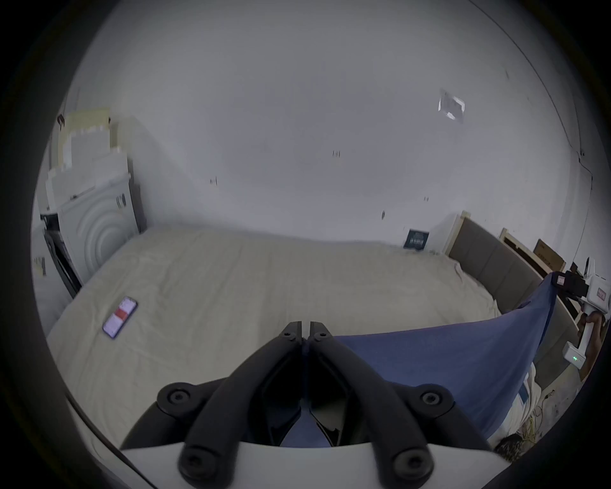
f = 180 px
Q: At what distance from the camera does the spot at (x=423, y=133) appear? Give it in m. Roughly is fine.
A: 0.74 m
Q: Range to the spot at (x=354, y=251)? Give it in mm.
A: 928 mm
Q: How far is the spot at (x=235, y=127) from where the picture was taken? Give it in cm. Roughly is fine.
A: 74 cm
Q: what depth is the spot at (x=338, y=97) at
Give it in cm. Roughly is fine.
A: 67 cm
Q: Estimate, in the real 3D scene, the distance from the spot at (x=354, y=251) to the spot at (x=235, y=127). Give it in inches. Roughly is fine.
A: 35 in
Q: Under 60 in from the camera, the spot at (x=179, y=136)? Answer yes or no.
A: yes
